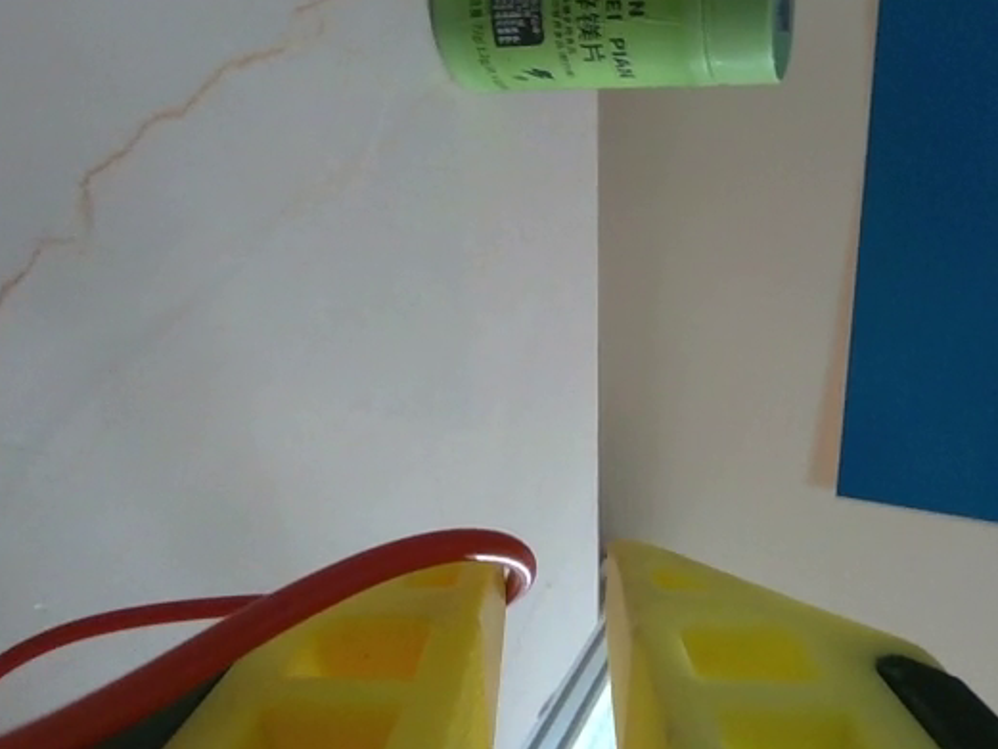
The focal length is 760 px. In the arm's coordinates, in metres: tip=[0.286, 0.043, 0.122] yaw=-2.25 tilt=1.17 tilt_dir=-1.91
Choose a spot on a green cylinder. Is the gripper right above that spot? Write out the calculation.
Green cylinder: at (679, 0)
Spot straight below the gripper: (31, 450)
Gap right in the image: about 0.137 m
Gap up in the image: about 0.100 m
Image right, in the arm's axes = (cos(yaw), sin(yaw)) = (cos(-2.25), sin(-2.25)) = (-0.628, -0.778)
Image up, in the arm's axes = (-sin(yaw), cos(yaw)) = (0.778, -0.628)
Move = gap right * image right + gap up * image up = 0.137 * (-0.628, -0.778) + 0.100 * (0.778, -0.628) = (-0.008, -0.169) m
New position = tip + move = (0.286, 0.043) + (-0.008, -0.169) = (0.278, -0.126) m
Length of the move = sqrt((-0.008)^2 + (-0.169)^2) = 0.169 m
Lined up (within 0.02 m)? 0.169 >= 0.02, so no
